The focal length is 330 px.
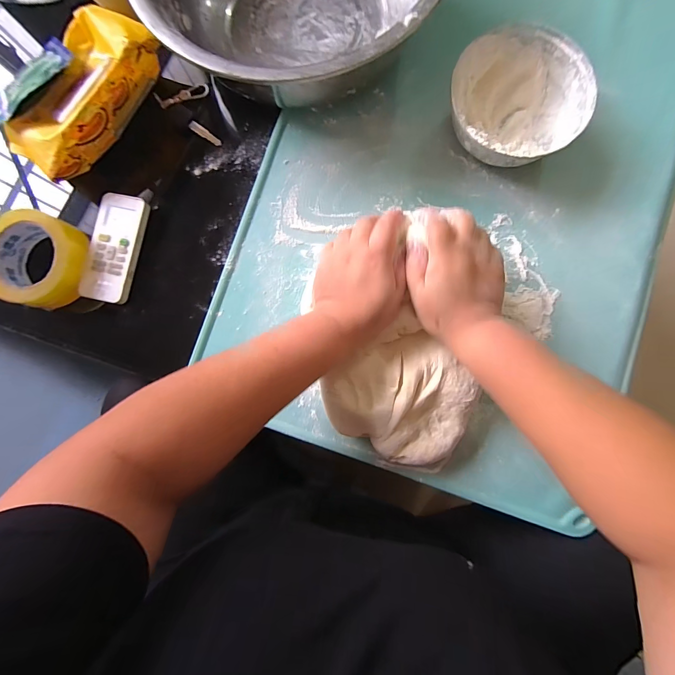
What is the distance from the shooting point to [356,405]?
0.34 meters

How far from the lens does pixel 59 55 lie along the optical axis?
0.40 m

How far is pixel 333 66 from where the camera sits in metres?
0.30

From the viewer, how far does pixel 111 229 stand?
39.9cm

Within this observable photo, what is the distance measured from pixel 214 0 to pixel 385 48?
0.28 metres

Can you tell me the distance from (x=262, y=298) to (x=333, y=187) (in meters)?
0.16

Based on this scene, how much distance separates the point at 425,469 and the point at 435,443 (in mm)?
48

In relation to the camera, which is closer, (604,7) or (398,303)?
(398,303)

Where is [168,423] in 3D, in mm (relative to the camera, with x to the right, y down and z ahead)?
(-114, 58, 221)

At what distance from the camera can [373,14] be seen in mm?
416

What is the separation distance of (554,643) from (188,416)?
1.499 ft

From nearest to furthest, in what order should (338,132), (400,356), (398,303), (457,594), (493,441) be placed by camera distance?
(457,594), (398,303), (400,356), (493,441), (338,132)

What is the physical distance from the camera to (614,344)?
372 mm

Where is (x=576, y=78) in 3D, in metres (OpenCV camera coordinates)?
(0.258, -0.279, 0.355)

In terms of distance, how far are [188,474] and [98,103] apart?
1.360ft

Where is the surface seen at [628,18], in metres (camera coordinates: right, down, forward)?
(0.356, -0.390, 0.402)

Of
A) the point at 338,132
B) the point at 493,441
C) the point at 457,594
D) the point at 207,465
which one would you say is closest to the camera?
the point at 457,594

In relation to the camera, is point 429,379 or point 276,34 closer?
point 429,379

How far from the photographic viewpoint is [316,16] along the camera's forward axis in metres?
0.42

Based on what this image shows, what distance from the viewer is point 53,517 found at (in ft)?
0.57

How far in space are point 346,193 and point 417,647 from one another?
16.29 inches

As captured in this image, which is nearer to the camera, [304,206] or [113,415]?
[113,415]

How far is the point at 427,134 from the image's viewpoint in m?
0.41
